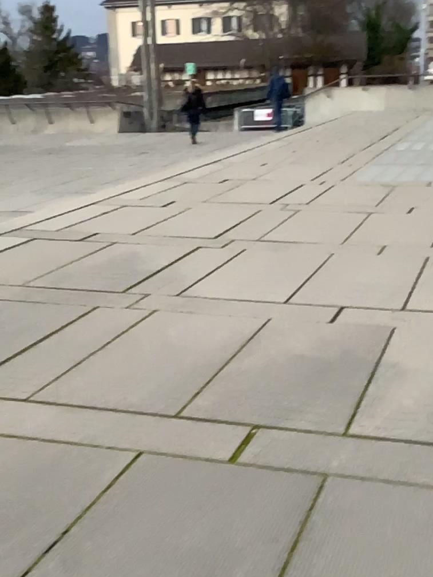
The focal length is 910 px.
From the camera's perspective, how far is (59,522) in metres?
3.03

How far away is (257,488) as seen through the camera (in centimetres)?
330

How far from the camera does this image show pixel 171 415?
4.00 meters

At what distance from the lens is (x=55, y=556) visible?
110 inches

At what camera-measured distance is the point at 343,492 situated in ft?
10.7

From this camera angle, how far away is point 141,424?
154 inches
